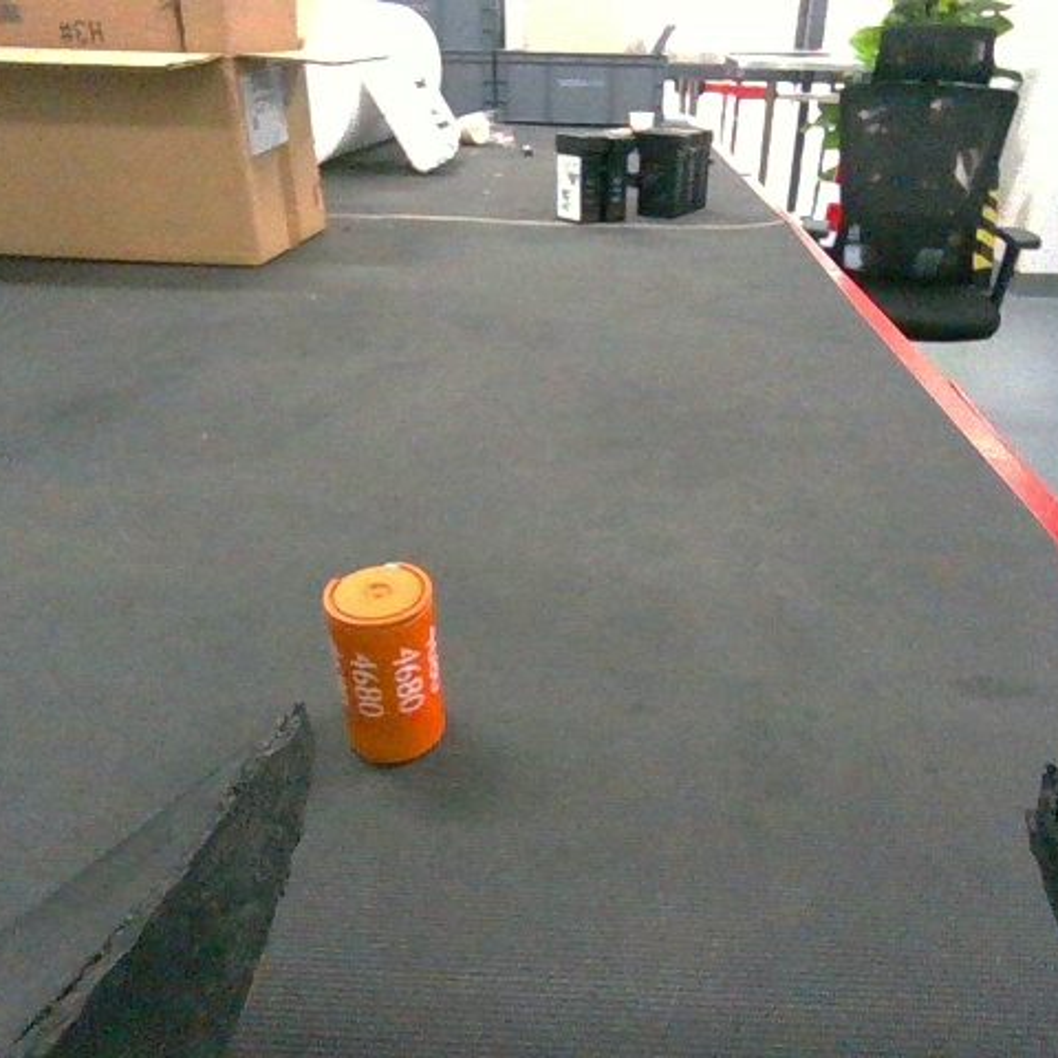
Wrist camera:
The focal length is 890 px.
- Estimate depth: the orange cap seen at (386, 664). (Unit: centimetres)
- 36.6 cm
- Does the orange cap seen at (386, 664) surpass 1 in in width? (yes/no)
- yes
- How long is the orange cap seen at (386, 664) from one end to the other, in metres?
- 0.089 m
